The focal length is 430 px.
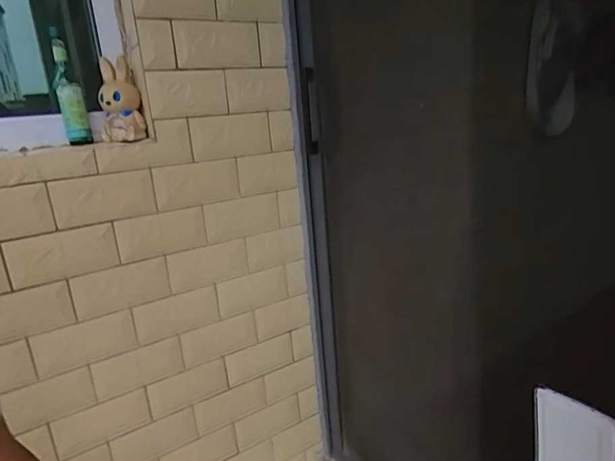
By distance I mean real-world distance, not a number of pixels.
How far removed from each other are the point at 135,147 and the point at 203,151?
0.148 meters

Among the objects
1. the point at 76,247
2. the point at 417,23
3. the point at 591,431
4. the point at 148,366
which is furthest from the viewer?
the point at 148,366

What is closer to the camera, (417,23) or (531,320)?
(417,23)

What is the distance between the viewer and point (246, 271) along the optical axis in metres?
1.122

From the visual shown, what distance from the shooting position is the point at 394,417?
1.221m

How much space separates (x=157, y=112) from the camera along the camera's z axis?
3.054 feet

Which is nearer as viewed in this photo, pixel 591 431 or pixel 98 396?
pixel 591 431

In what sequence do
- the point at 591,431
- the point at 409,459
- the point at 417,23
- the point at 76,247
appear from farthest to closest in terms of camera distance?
the point at 409,459, the point at 76,247, the point at 417,23, the point at 591,431

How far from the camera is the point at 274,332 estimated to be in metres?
1.202

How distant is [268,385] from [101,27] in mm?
992

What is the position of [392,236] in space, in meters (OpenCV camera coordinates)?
(0.229, 0.017, 1.152)

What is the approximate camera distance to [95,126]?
37.43 inches

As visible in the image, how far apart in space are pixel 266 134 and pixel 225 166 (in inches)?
5.27

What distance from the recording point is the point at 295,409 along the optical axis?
4.283ft

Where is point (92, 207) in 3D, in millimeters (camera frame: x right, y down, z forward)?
(-448, -47, 892)

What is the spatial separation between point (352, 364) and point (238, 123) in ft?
2.576

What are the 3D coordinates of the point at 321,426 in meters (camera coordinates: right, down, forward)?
(0.044, 0.626, 1.370)

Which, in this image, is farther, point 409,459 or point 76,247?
point 409,459

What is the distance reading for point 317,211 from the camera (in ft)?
3.939

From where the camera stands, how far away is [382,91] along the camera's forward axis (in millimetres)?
1022

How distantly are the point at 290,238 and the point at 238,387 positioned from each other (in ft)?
1.416

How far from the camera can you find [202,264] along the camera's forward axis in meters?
1.049

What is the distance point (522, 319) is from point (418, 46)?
70.3cm
